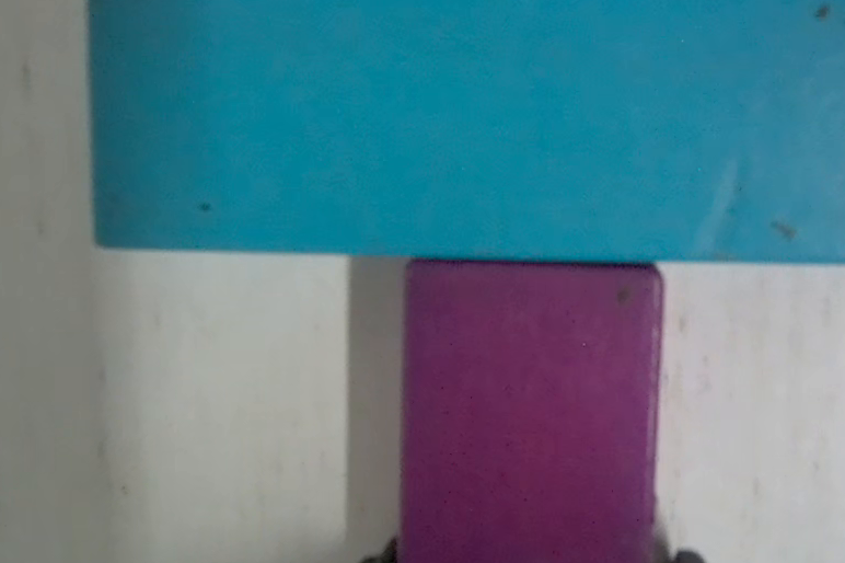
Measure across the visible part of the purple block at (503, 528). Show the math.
Actual size: about 2.9 cm
Endpoints: (401, 526), (652, 533)
Size in the image = sqrt((652 - 401)^2 + (533 - 526)^2) = 251 px
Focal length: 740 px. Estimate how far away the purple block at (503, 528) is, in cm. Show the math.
Distance = focal length * actual size / size in the image = 740 * 2.9 / 251 = 8.5 cm
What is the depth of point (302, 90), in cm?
7.9
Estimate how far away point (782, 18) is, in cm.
7.6
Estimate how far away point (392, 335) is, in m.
0.096
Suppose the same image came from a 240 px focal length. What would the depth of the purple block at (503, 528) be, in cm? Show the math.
Distance = focal length * actual size / size in the image = 240 * 2.9 / 251 = 2.8 cm
